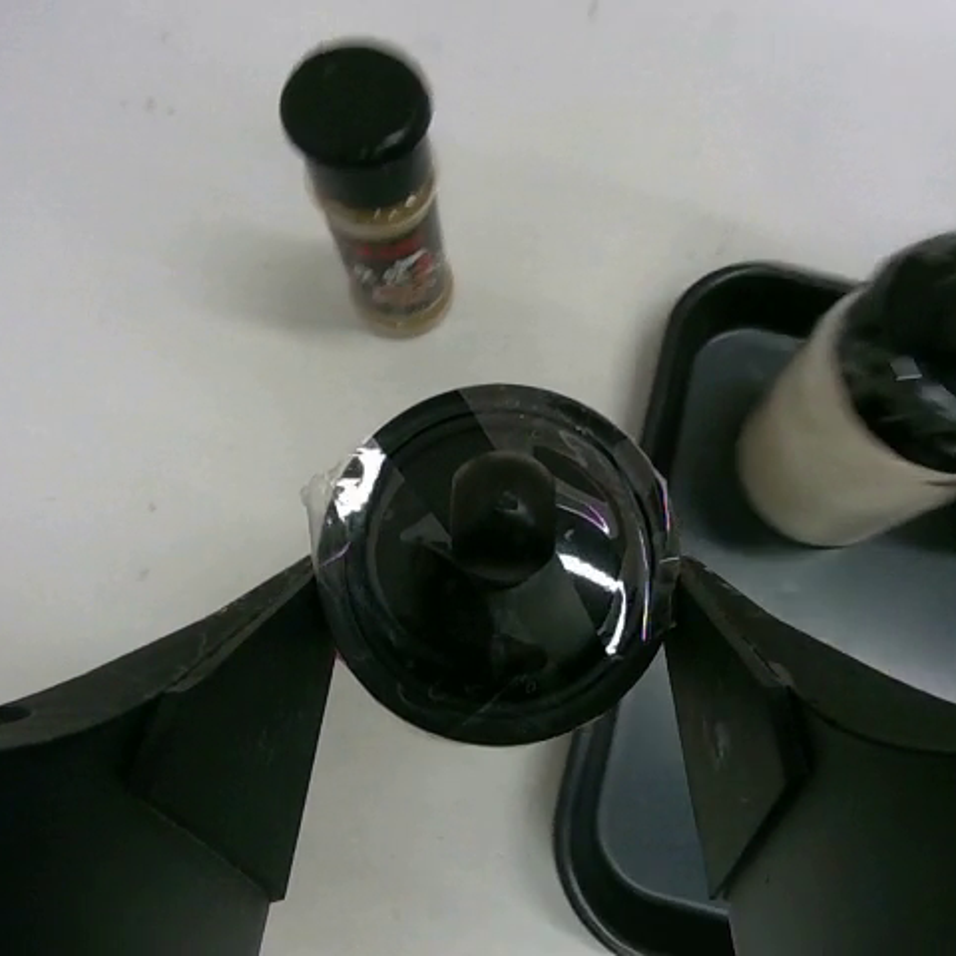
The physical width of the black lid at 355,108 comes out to 4 centimeters.
